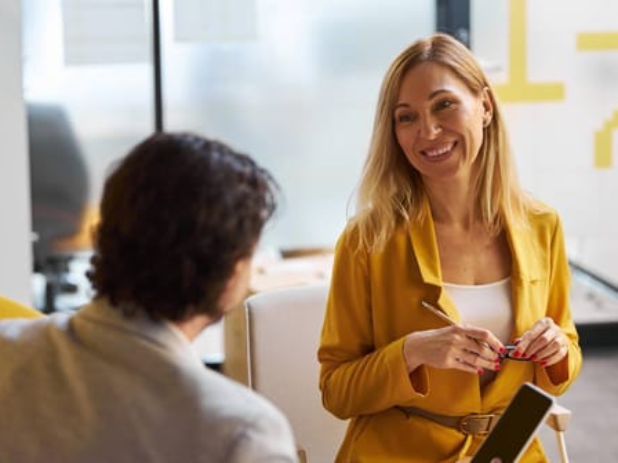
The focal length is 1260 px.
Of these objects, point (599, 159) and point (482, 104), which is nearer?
point (482, 104)

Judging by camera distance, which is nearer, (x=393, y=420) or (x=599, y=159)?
(x=393, y=420)

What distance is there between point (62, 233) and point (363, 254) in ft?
9.87

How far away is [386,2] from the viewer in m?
5.27

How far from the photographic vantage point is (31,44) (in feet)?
16.3

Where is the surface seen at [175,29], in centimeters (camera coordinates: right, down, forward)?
(-54, -82, 509)

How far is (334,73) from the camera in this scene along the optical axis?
207 inches

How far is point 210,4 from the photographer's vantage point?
511cm

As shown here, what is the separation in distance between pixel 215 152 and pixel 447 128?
1119 millimetres

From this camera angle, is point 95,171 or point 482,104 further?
point 95,171

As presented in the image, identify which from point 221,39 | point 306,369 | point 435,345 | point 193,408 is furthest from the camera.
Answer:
point 221,39

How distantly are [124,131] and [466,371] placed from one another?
3.09 m

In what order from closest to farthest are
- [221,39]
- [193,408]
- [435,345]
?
1. [193,408]
2. [435,345]
3. [221,39]

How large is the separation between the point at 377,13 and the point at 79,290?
5.61 feet

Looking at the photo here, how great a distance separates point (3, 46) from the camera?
15.4ft

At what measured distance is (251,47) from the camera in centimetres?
515

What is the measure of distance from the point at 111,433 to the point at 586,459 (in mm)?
3179

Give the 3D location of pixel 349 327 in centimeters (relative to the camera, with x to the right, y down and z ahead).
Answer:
(8, 18, 239)

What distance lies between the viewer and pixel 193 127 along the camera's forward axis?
5165mm

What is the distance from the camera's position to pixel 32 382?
1.34 metres

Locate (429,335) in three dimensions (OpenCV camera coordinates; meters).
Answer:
(0.21, 0.18, 2.24)

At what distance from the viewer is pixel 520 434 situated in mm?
1609

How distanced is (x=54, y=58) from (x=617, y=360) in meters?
2.73
